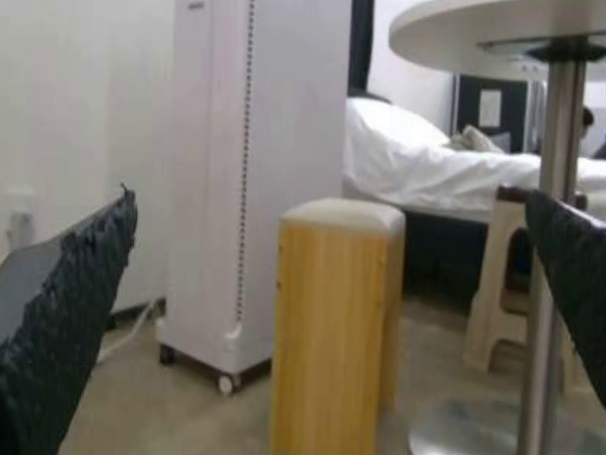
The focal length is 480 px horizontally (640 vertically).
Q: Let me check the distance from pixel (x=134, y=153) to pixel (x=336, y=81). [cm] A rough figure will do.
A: 75cm
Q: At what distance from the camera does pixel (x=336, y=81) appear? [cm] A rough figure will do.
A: 158cm
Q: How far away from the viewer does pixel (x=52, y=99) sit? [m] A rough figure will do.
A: 1.44m
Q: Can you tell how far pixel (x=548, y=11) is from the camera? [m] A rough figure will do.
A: 0.80m
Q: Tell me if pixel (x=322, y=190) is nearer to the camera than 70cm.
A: no
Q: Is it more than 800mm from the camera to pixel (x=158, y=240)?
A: yes
